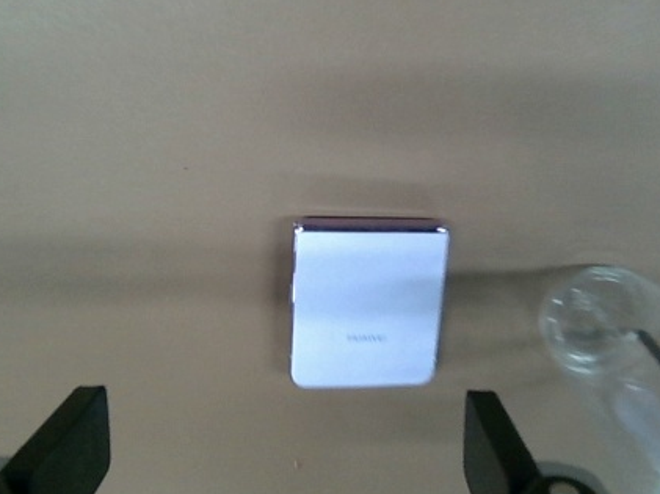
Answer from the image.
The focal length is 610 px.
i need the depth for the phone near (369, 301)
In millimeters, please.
305

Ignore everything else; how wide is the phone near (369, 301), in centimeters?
8

